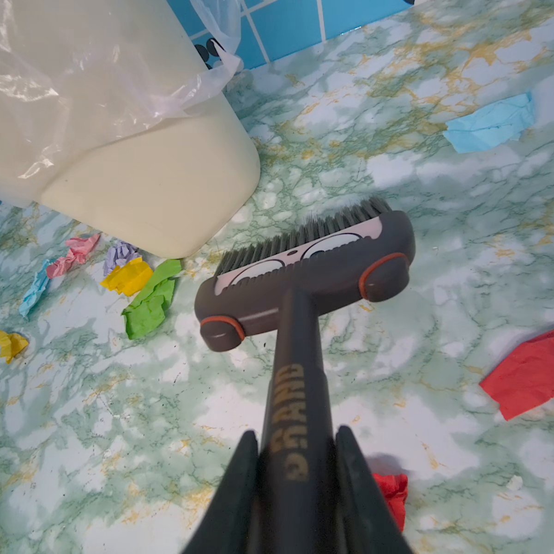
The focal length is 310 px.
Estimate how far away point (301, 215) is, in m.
0.35
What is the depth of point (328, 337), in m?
0.29
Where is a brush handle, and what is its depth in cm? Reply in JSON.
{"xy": [298, 466], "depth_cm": 7.6}
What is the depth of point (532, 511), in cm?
20.2
